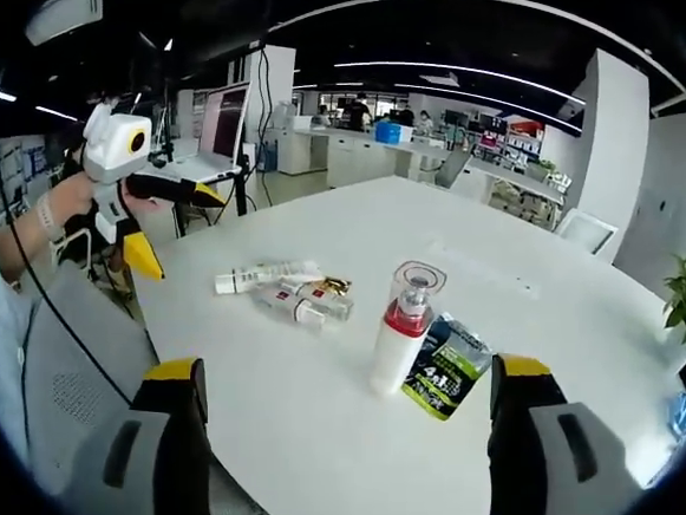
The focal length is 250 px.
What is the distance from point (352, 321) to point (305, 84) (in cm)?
585.9

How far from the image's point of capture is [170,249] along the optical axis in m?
0.478

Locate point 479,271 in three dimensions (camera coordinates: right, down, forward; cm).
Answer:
(30.5, 3.2, 49.6)

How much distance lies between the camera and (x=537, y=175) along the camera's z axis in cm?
292.0

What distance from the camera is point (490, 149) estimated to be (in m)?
3.896

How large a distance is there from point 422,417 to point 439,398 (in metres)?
0.034

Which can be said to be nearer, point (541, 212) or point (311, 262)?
point (311, 262)

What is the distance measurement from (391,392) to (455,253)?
0.408m

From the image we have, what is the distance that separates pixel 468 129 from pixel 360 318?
5.354 metres

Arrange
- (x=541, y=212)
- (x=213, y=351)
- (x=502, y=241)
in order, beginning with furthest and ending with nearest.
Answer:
(x=541, y=212)
(x=502, y=241)
(x=213, y=351)

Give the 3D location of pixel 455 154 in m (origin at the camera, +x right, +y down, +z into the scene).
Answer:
(1.021, -0.937, 1.964)

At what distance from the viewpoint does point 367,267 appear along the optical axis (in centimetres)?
48.5

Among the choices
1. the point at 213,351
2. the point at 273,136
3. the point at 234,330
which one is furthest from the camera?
the point at 273,136

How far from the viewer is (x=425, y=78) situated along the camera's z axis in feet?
13.539

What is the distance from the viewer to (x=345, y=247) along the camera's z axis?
0.546 m

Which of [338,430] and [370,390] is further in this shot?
[370,390]

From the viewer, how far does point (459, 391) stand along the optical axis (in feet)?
0.833

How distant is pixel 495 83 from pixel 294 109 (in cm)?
415.5

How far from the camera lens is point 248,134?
145.63 inches

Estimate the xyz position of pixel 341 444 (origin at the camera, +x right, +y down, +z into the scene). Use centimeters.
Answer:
(-0.2, 19.3, 20.3)

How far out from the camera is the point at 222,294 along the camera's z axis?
38.1 centimetres

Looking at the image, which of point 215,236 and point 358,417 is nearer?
point 358,417

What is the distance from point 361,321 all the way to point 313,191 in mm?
2925
